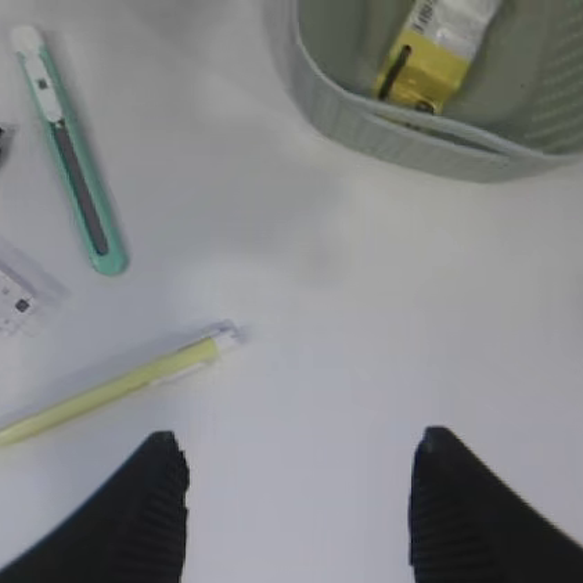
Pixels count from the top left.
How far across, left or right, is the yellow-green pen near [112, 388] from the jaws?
left 8 centimeters
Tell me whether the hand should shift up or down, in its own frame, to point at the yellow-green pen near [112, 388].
down
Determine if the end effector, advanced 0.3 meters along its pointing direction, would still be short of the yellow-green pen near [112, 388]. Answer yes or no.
no
